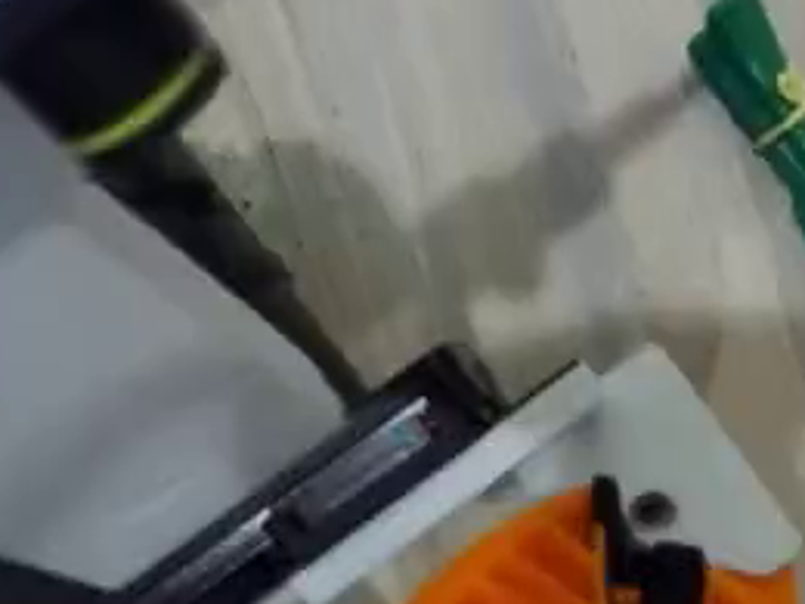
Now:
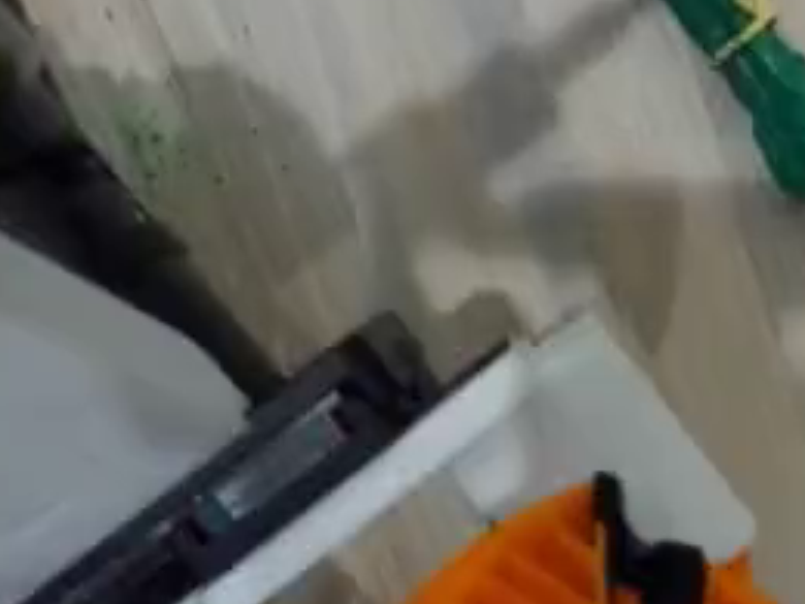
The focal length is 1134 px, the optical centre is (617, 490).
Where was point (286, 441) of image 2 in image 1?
[373, 443]
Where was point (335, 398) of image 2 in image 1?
[423, 403]
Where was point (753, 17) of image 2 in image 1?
[796, 106]
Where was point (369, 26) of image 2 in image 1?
[445, 110]
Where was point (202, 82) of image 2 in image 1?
[291, 155]
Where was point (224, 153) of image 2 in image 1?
[306, 220]
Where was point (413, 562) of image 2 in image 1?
hidden
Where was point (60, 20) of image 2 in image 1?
hidden
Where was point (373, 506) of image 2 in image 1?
[453, 504]
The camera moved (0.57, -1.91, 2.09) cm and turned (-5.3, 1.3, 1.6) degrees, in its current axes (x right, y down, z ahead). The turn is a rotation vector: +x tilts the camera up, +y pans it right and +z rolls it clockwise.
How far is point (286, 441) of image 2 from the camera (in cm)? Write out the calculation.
Match in image 1: (373, 443)
Lens distortion: small
Corrected for the turn = (373, 443) rotated by (5.3, -1.3, -1.6) degrees = (341, 344)
Parallax in y = 344 - 441 = -97 px
Pixels from centre = 344 - 490 = -146 px
Depth = (focal length * move down - pixels from centre * move ahead) / parallax = (1134 * (-1.91) - (-146) * 2.09) / (-97) = (-2165.94 - (-305.14)) / (-97) = -1860.8 / (-97) = 19.2 cm
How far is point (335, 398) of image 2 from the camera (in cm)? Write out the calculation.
Match in image 1: (423, 403)
Lens distortion: small
Corrected for the turn = (423, 403) rotated by (5.3, -1.3, -1.6) degrees = (390, 302)
Parallax in y = 302 - 398 = -96 px
Pixels from centre = 302 - 490 = -188 px
Depth = (focal length * move down - pixels from centre * move ahead) / parallax = (1134 * (-1.91) - (-188) * 2.09) / (-96) = (-2165.94 - (-392.92)) / (-96) = -1773.02 / (-96) = 18.5 cm
